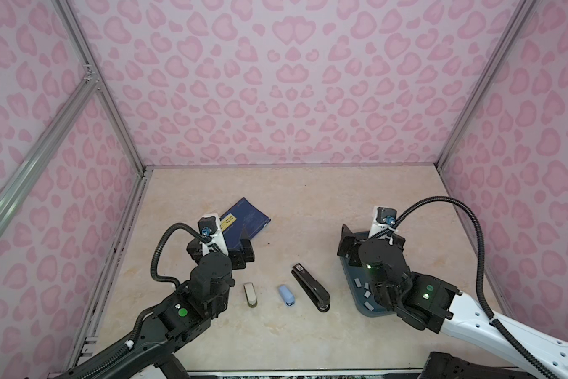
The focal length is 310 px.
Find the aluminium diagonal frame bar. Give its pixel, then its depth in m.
(26, 176), 0.673 m
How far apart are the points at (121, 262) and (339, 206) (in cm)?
73.9
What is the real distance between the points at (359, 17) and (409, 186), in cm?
61.6
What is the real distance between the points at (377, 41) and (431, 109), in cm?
33.4
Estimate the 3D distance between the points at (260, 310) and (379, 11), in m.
0.883
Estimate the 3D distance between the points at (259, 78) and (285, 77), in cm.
8.4
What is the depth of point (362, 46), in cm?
92.3
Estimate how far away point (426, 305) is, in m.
0.512
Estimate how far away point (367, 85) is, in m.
1.016
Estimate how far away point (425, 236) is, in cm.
103.3
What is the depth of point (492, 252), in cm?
100.0
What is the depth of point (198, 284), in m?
0.527
